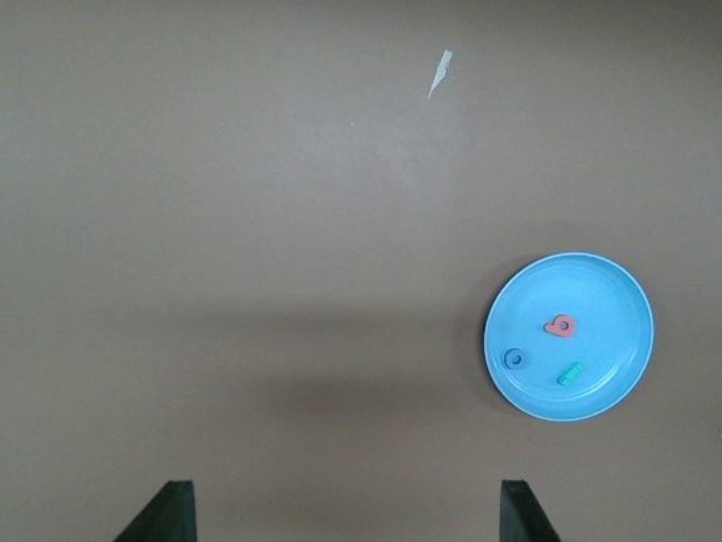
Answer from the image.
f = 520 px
What is the distance between the camera and pixel <642, 310>?
Approx. 58.5 cm.
i need the depth for pixel <101, 301>
Approx. 60.2 cm.
What's the distance to pixel <88, 539> from the camera position?
Approx. 63.1 cm.
Can you tell if pixel <409, 396> is more than 100 cm away from the camera?
No.
For this image, determine the depth of pixel <293, 229>.
Approx. 59.4 cm.
What depth does the camera see pixel <18, 519> at?
Approx. 62.9 cm.
what is distance of pixel <594, 43> to the camera
Approx. 57.2 cm.
